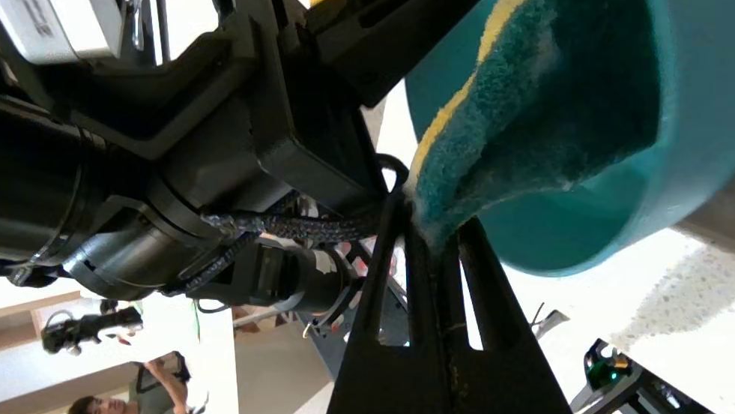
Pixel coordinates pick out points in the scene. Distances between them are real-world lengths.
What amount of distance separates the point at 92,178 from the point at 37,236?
3.2 centimetres

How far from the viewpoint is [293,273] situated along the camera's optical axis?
0.583 meters

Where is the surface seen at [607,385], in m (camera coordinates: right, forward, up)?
(0.512, 1.006, -0.383)

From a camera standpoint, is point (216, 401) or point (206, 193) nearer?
point (206, 193)

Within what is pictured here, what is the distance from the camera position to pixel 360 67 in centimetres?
18.1

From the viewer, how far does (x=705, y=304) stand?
271 mm

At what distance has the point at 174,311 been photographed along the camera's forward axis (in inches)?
62.20

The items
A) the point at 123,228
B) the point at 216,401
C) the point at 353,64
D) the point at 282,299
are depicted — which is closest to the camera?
the point at 353,64

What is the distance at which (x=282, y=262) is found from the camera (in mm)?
572

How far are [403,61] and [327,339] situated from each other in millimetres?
534

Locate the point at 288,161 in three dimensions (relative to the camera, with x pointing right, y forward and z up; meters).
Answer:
(-0.026, 0.159, 0.015)

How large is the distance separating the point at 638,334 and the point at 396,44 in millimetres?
256

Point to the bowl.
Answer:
(694, 101)

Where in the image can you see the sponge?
[530, 101]

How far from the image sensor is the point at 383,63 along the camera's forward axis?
182mm

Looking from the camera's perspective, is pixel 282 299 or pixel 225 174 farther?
pixel 282 299

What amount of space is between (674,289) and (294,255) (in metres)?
0.410

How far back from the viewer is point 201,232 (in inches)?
8.83

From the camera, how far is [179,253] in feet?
0.770
